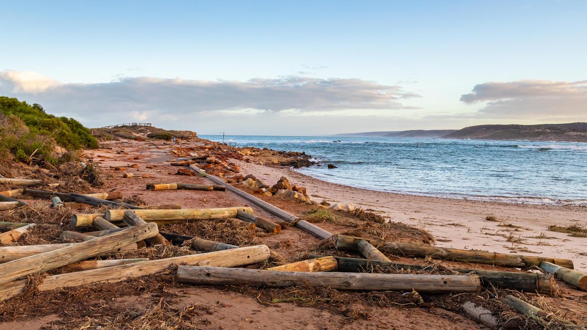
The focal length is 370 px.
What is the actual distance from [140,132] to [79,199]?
188ft

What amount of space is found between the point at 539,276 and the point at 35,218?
7.53 metres

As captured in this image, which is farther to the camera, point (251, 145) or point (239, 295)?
point (251, 145)

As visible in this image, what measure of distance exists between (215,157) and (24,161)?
39.7 feet

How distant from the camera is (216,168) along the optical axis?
17250 mm

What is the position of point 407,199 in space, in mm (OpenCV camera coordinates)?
(4378, 1313, 14102)

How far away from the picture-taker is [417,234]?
7227 mm

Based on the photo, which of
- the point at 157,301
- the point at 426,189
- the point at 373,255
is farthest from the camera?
the point at 426,189

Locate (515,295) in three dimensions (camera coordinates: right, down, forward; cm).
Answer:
(236, 139, 391)

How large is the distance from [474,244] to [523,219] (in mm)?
4484

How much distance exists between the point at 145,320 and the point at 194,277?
39.3 inches

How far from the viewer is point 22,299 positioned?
359 centimetres

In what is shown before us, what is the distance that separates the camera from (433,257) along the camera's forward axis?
5328 mm

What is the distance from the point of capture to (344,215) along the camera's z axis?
29.3ft

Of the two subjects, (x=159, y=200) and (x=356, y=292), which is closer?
(x=356, y=292)

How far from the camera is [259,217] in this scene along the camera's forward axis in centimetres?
758

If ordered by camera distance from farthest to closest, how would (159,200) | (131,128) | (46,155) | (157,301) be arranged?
(131,128) → (46,155) → (159,200) → (157,301)

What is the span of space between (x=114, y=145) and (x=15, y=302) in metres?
30.7

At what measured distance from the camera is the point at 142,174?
14.1 m

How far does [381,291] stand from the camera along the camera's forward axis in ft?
13.5

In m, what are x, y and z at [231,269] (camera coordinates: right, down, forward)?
(-0.73, 1.23, 4.30)

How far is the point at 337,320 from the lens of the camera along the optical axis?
3.54m

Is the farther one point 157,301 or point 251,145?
point 251,145
